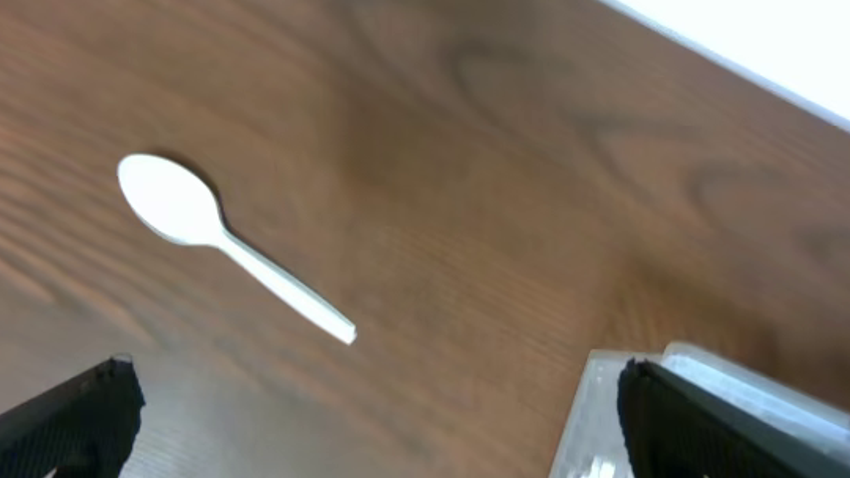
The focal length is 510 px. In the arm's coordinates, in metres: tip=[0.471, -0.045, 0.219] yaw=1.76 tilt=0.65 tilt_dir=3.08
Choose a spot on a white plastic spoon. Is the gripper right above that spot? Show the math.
White plastic spoon: at (172, 200)
Going straight down, the gripper lands at: (302, 323)
Offset right in the image ≈ -0.081 m
Offset up in the image ≈ 0.072 m
Image right, in the arm's axes = (cos(yaw), sin(yaw)) = (cos(1.76), sin(1.76)) = (-0.188, 0.982)
Image up, in the arm's axes = (-sin(yaw), cos(yaw)) = (-0.982, -0.188)
Move = offset right × image right + offset up × image up = -0.081 × (-0.188, 0.982) + 0.072 × (-0.982, -0.188) = (-0.055, -0.093) m
Goal = tip + move = (0.471, -0.045) + (-0.055, -0.093) = (0.416, -0.138) m
Distance to move = √((-0.055)² + (-0.093)²) = 0.108 m
Lined up (within 0.02 m)? 0.108 ≥ 0.02, so no
